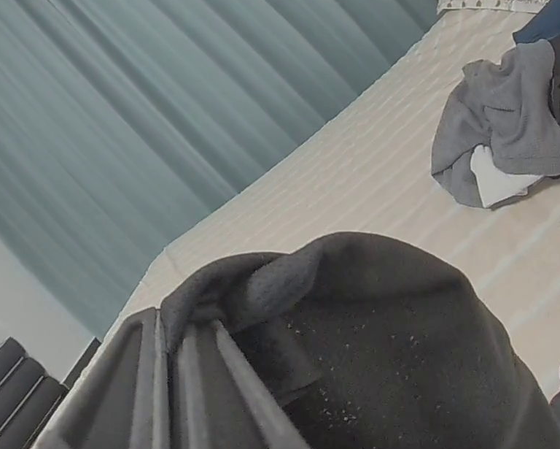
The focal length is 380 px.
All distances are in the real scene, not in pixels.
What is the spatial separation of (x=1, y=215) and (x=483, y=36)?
2.835 m

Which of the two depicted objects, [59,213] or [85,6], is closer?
[85,6]

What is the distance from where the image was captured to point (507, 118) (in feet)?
1.580

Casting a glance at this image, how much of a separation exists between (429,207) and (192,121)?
4.629ft

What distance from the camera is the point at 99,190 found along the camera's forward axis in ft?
6.686

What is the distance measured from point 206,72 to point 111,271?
1440mm

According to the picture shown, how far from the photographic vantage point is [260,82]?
5.530 ft

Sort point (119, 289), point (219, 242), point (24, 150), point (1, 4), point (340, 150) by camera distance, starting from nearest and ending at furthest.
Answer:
point (340, 150) < point (219, 242) < point (1, 4) < point (24, 150) < point (119, 289)

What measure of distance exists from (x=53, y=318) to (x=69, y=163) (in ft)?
4.045

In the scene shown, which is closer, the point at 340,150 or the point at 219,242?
the point at 340,150

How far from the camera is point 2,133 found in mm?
1888

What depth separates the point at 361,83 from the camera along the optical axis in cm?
166.9

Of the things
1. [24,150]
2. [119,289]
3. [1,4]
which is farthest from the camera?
[119,289]

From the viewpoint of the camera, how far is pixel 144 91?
1.725 meters

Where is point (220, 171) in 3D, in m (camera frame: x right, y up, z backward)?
(-0.297, 0.262, -1.922)

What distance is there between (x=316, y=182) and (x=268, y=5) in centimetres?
92.6

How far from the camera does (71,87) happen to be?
172.2 centimetres

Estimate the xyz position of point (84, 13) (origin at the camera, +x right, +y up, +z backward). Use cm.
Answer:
(-95.0, 103.9, -151.5)

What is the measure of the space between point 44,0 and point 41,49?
27.8cm

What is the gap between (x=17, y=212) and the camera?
85.97 inches

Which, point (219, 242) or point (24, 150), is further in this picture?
point (24, 150)

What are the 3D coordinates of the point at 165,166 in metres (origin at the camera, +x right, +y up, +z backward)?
(-0.593, 0.295, -1.927)

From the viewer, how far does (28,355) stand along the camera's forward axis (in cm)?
218.2
